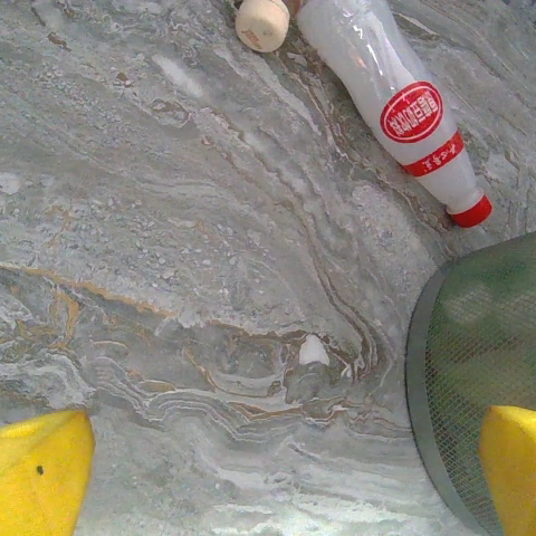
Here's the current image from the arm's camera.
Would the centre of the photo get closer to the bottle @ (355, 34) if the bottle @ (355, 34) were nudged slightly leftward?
Yes.

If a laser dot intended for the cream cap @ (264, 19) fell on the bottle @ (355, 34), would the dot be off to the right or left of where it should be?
Right.

